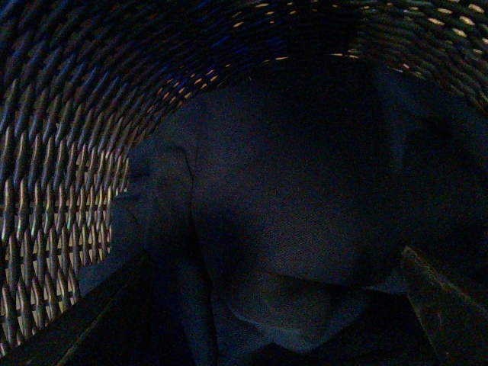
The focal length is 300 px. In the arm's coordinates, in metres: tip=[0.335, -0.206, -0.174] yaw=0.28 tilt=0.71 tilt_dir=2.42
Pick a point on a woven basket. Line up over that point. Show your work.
Woven basket: at (54, 191)
Where the gripper would land: (291, 244)
Offset right in the image ≈ -0.163 m
Offset up in the image ≈ 0.023 m
Image right, in the arm's axes = (cos(yaw), sin(yaw)) = (cos(0.28), sin(0.28)) = (0.961, 0.276)
Image up, in the arm's axes = (-sin(yaw), cos(yaw)) = (-0.276, 0.961)
Move = offset right · image right + offset up · image up = -0.163 · (0.961, 0.276) + 0.023 · (-0.276, 0.961) = (-0.163, -0.023) m
Goal = tip + move = (0.335, -0.206) + (-0.163, -0.023) = (0.172, -0.229) m
Distance to move = √((-0.163)² + (-0.023)²) = 0.165 m
Lined up before the move (within 0.02 m)? 0.165 ≥ 0.02, so no
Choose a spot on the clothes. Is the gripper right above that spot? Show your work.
Clothes: at (290, 205)
Where the gripper would land: (291, 244)
Offset right in the image ≈ -0.002 m
Offset up in the image ≈ 0.016 m
Image right, in the arm's axes = (cos(yaw), sin(yaw)) = (cos(0.28), sin(0.28)) = (0.961, 0.276)
Image up, in the arm's axes = (-sin(yaw), cos(yaw)) = (-0.276, 0.961)
Move = offset right · image right + offset up · image up = -0.002 · (0.961, 0.276) + 0.016 · (-0.276, 0.961) = (-0.006, 0.015) m
Goal = tip + move = (0.335, -0.206) + (-0.006, 0.015) = (0.329, -0.191) m
Distance to move = √((-0.006)² + 0.015²) = 0.016 m
Lined up (within 0.02 m)? 0.016 < 0.02, so yes
